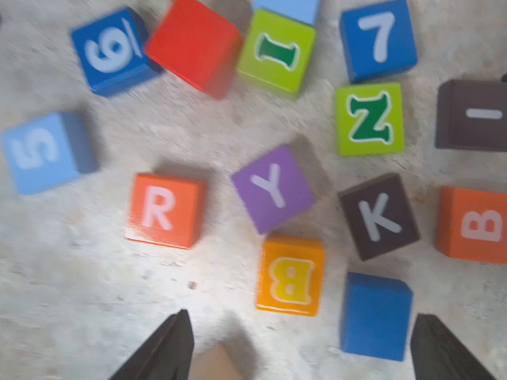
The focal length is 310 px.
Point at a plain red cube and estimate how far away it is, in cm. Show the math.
Location: (194, 45)
Endpoints: (180, 77), (220, 15)
Size in the image = sqrt((220 - 180)^2 + (77 - 15)^2) = 74 px
Real size ≈ 3.0 cm
Depth = focal length * real size / size in the image = 310 * 3.0 / 74 = 12.6 cm
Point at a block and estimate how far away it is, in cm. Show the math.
Location: (46, 147)
Endpoints: (37, 119), (60, 184)
Size in the image = sqrt((60 - 37)^2 + (184 - 119)^2) = 69 px
Real size ≈ 3.0 cm
Depth = focal length * real size / size in the image = 310 * 3.0 / 69 = 13.5 cm
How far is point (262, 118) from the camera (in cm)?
16.0
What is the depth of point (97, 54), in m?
0.146
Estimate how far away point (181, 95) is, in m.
0.162
